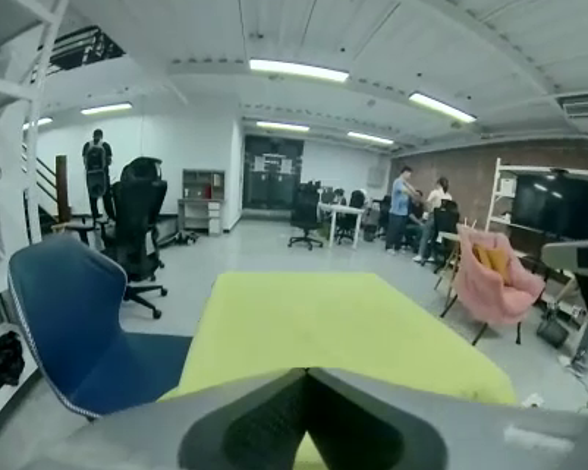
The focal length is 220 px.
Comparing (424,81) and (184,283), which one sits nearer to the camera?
(184,283)

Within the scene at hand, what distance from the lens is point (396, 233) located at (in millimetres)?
4033

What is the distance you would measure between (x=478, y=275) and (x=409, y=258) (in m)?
2.49

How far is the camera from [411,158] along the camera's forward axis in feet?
18.53

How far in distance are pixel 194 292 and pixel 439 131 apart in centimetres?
565.2

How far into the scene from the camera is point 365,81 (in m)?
3.03

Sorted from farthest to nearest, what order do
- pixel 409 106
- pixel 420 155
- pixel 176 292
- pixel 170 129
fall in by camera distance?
pixel 420 155 > pixel 170 129 > pixel 409 106 > pixel 176 292

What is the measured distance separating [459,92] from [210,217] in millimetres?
4672

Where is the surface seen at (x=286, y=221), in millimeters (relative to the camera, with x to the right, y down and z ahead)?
(-192, -350, 5843)

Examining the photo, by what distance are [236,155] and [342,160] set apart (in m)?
2.65

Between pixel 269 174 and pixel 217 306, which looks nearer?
pixel 217 306

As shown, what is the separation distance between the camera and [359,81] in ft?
10.05

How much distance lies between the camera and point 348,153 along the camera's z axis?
5.57 meters

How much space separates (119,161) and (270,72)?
339.9cm

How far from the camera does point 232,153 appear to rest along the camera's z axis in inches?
166.98

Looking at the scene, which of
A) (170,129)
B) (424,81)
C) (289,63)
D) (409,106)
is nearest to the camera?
(289,63)

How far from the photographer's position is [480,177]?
364.6 centimetres

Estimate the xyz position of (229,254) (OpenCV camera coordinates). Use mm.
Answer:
(-938, 270, 3146)

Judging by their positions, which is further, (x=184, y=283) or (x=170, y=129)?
(x=170, y=129)

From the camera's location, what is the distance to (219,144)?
13.481ft

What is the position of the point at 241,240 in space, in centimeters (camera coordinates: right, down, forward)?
(-94.3, 9.9, 390.7)

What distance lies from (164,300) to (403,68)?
12.727ft

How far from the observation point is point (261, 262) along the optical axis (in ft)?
9.51
